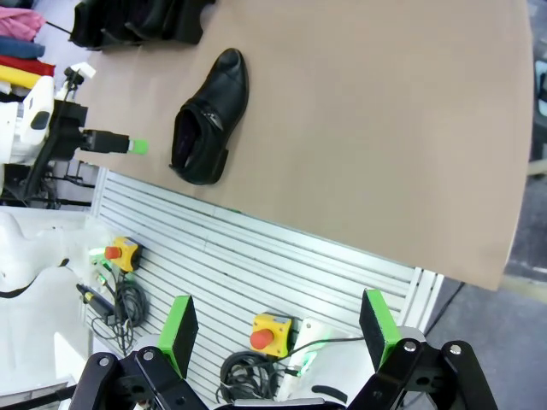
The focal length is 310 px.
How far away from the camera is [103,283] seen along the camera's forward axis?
2.725 ft

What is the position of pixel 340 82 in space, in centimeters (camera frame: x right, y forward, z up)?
(11.2, 48.5, 21.7)

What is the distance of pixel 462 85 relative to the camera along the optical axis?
40.0 centimetres

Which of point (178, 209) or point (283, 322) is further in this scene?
point (178, 209)

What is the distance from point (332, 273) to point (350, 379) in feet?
0.713

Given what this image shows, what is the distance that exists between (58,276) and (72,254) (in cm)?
57.4

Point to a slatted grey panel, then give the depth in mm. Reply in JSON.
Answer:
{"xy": [282, 257], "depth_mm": 663}

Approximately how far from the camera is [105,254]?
0.772m

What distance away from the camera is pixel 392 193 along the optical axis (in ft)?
1.467

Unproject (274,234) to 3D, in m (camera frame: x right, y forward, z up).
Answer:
(0.002, 0.673, -0.050)

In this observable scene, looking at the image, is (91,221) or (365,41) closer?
(365,41)

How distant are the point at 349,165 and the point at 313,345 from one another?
37.9cm

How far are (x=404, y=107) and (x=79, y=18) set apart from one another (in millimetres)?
857

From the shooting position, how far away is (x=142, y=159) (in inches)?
26.40

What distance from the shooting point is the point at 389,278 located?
0.568 meters

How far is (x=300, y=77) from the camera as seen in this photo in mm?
516

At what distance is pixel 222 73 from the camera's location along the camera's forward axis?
0.537 meters

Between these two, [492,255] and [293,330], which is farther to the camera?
[293,330]
